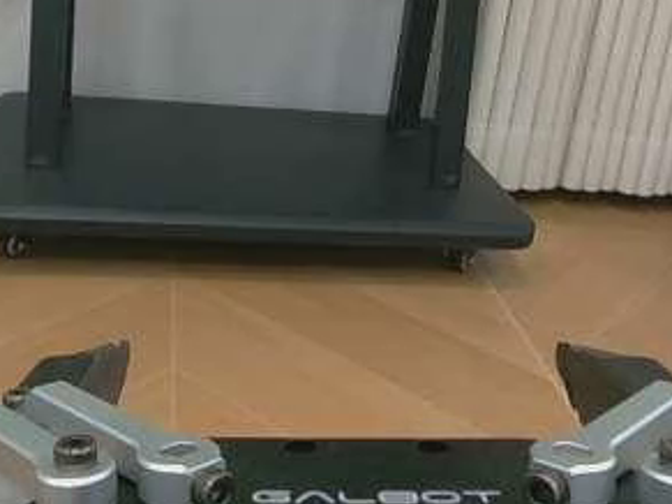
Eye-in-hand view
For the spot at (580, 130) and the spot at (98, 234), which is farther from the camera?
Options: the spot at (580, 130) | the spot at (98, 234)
the spot at (580, 130)
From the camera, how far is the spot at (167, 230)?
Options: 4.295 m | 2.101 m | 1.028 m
1.028 m
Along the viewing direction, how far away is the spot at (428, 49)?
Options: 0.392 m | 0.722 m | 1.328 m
1.328 m
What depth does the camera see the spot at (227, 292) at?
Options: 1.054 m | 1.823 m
1.054 m
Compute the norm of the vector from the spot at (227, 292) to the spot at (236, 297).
0.012 m
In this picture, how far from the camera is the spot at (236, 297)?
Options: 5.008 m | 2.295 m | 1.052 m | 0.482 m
1.052 m
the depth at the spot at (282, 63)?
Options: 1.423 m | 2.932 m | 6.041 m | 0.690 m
1.423 m
